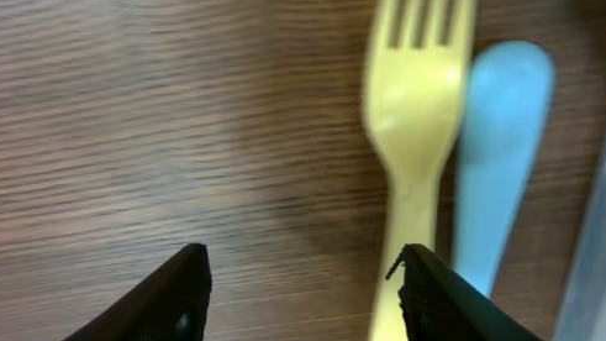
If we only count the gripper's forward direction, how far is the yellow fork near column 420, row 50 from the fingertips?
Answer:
2.8 centimetres
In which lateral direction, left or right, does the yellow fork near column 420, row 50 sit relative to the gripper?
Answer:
Right
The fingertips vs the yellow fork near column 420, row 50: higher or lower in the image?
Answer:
Lower
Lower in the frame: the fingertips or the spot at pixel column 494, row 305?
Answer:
The spot at pixel column 494, row 305
